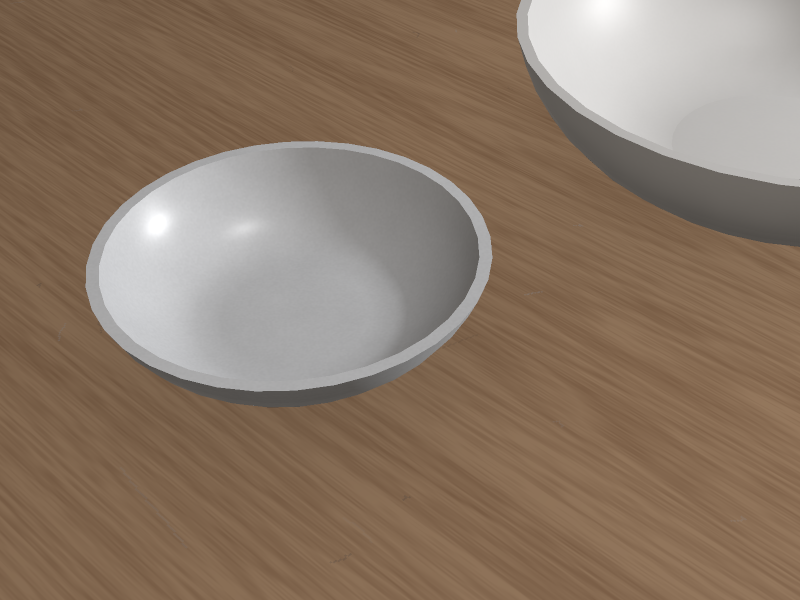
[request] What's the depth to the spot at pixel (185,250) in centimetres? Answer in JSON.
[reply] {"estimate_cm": 31.8}
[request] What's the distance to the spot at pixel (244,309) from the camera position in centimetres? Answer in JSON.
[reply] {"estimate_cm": 30.8}
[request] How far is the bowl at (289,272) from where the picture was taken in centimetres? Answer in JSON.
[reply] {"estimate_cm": 31.9}
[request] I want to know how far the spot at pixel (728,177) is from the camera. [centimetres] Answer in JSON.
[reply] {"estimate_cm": 28.1}
